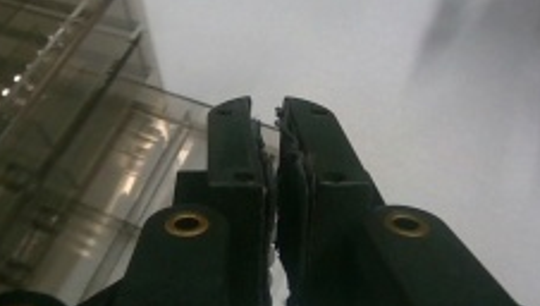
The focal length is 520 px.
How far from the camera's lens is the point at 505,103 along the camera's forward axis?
0.317 m

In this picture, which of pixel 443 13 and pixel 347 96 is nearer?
pixel 347 96

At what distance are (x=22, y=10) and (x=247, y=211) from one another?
0.758 ft

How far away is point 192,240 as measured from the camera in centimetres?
6.9

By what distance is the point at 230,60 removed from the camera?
32.9 cm

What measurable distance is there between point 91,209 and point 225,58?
0.128 m

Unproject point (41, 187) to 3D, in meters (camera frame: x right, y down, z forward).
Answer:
(-0.095, 0.015, 0.208)

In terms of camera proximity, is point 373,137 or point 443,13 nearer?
point 373,137

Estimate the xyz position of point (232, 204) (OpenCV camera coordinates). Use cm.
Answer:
(-0.6, 0.8, 7.9)

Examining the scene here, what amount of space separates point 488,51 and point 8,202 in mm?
294

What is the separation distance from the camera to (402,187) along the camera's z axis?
0.934ft

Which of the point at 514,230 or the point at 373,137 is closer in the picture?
the point at 514,230

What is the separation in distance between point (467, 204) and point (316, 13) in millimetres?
158

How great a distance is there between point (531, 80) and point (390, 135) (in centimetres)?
9.9

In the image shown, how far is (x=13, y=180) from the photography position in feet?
0.594

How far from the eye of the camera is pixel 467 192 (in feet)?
0.933

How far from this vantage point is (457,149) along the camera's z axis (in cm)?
29.9

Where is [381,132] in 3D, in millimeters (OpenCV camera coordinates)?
(62, -12, 303)

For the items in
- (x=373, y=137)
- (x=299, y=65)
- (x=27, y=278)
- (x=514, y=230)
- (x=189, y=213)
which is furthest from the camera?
(x=299, y=65)

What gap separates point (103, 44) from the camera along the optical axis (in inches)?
8.79

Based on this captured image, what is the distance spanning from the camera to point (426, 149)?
11.74 inches

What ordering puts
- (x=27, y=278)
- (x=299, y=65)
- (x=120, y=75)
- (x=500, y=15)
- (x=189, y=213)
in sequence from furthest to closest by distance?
1. (x=500, y=15)
2. (x=299, y=65)
3. (x=120, y=75)
4. (x=27, y=278)
5. (x=189, y=213)

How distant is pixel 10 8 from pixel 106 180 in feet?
0.343
